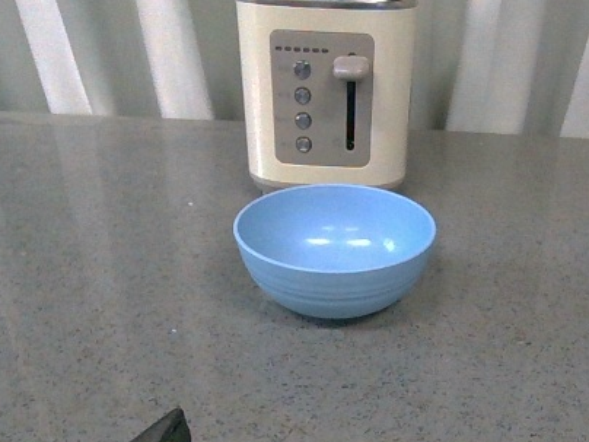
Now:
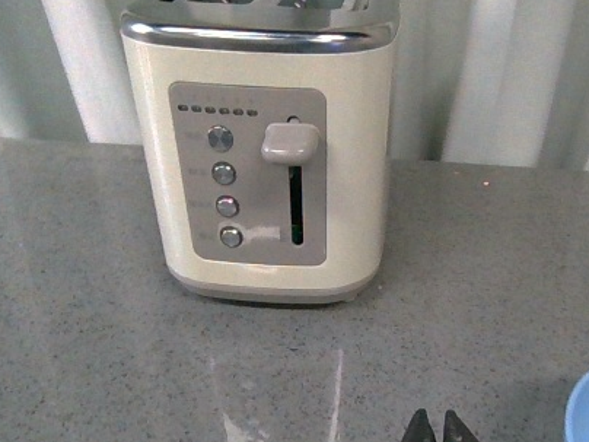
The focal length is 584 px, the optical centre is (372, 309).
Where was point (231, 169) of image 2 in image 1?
[307, 92]
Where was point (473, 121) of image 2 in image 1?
[470, 97]
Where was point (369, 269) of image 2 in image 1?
[398, 174]
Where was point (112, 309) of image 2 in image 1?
[211, 207]
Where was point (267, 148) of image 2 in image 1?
[336, 69]
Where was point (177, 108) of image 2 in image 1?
[274, 49]
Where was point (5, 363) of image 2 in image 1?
[144, 231]
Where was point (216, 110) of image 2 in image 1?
[301, 49]
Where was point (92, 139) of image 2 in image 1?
[167, 116]
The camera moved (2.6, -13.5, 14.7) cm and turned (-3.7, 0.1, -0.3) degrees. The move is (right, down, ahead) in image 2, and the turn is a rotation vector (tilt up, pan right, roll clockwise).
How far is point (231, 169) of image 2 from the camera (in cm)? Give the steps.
In image 1: (307, 92)
Lens distortion: small
Corrected for the turn = (307, 92) rotated by (3.7, -0.1, 0.3) degrees = (305, 48)
Parallax in y = 48 - 169 = -121 px
Pixels from centre = 48 - 309 = -261 px
Depth = (focal length × move down - pixels from centre × move ahead) / parallax = (584 × (-13.5) - (-261) × 14.7) / (-121) = (-7884 - (-3836.7)) / (-121) = -4047.3 / (-121) = 33.4 cm
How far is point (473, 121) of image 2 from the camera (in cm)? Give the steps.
In image 1: (470, 97)
Lens distortion: small
Corrected for the turn = (470, 97) rotated by (3.7, -0.1, 0.3) degrees = (473, 54)
Parallax in y = 54 - 121 = -67 px
Pixels from centre = 54 - 309 = -255 px
Depth = (focal length × move down - pixels from centre × move ahead) / parallax = (584 × (-13.5) - (-255) × 14.7) / (-67) = (-7884 - (-3748.5)) / (-67) = -4135.5 / (-67) = 61.7 cm
